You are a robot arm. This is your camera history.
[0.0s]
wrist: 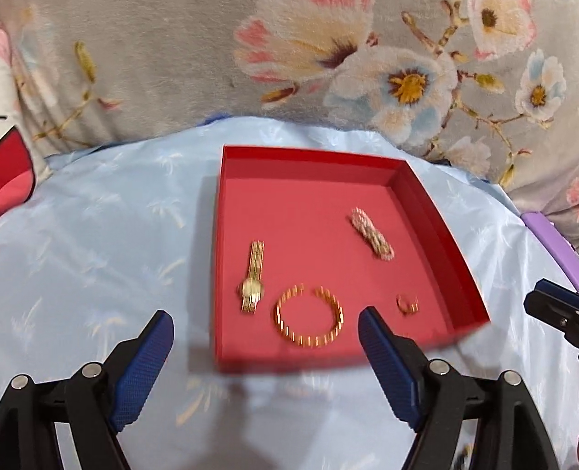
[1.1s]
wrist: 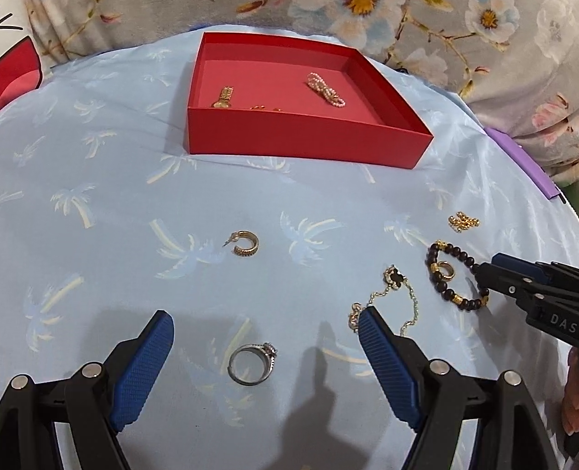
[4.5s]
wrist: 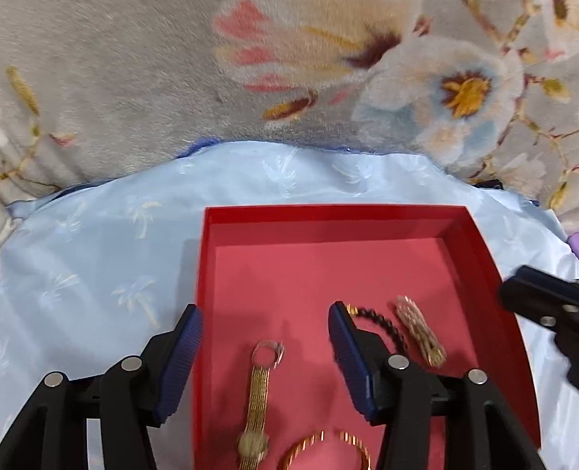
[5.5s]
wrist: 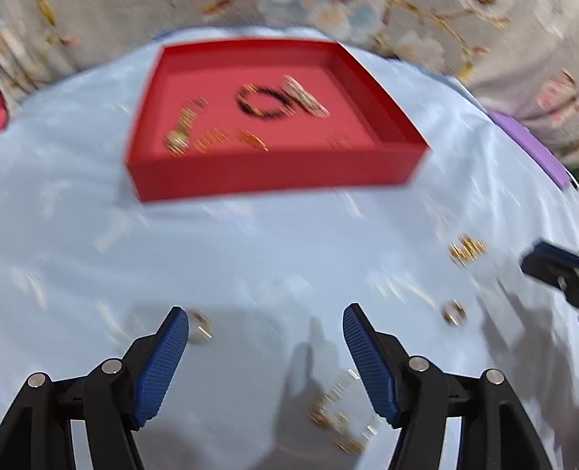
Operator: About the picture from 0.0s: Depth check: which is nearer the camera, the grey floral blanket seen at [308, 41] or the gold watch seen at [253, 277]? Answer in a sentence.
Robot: It looks like the gold watch is nearer.
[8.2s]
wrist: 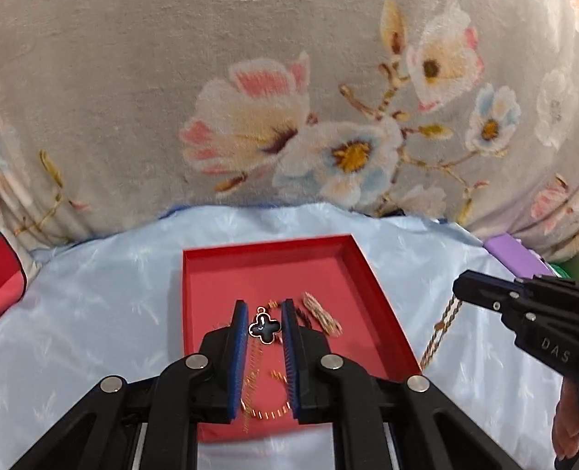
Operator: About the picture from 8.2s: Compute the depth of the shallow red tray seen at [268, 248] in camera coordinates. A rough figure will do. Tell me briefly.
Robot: Maybe 39 cm.
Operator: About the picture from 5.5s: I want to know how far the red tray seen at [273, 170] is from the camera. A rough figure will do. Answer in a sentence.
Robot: It's about 20 cm away.
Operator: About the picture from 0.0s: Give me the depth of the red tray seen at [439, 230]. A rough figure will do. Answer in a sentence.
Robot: Its depth is about 29 cm.
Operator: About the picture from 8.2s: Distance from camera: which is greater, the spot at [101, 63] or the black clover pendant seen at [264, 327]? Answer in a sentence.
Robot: My answer is the spot at [101, 63].
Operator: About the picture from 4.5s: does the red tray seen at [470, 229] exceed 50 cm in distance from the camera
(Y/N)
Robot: N
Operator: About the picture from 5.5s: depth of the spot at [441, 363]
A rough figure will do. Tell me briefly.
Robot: About 15 cm.
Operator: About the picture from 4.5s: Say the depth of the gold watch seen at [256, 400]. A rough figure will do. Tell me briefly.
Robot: Approximately 16 cm.
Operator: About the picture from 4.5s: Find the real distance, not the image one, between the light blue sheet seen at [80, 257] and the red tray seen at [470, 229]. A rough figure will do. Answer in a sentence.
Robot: My estimate is 38 cm.
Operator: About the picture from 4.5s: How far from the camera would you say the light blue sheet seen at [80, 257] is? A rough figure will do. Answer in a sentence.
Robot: I'd say 22 cm.
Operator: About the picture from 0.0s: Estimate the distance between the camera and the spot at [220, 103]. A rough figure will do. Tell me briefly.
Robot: 38 cm, roughly.
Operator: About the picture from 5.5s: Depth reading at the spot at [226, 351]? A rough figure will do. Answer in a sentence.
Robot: It's 14 cm away.
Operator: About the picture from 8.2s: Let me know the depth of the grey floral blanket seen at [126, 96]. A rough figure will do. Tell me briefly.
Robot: Roughly 28 cm.
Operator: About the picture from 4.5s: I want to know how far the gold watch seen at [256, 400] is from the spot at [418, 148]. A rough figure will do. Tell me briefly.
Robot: ~31 cm
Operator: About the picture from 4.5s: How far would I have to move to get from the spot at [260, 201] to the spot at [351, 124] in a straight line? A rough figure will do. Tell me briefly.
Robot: Looks like 13 cm.
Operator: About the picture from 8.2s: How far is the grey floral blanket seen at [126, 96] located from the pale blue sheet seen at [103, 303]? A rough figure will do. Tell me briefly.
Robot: 28 cm
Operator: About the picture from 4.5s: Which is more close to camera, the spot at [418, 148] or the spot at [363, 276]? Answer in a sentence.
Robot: The spot at [363, 276] is in front.
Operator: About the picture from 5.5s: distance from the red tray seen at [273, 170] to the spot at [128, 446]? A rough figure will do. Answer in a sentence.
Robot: That's roughly 19 cm.
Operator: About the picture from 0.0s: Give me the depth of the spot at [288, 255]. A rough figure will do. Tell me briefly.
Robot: Around 28 cm.
